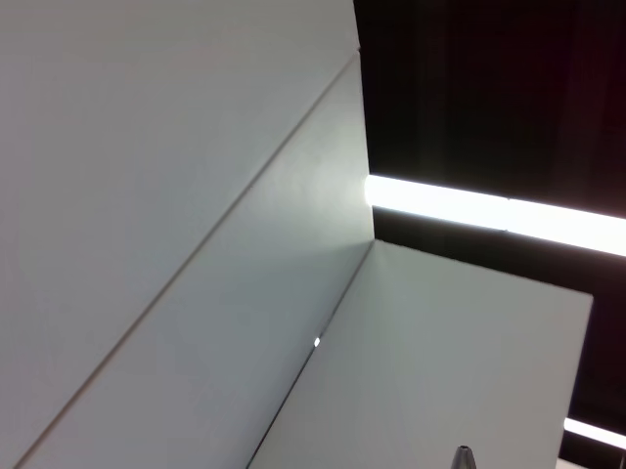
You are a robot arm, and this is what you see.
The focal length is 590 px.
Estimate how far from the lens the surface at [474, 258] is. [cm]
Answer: 343.4 cm
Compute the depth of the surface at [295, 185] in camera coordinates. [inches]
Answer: 33.4 in
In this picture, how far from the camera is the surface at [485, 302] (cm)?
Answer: 100.3 cm
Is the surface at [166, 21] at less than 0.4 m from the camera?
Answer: no
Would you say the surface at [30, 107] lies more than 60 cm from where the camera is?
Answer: no
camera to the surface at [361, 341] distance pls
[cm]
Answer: 98.7 cm
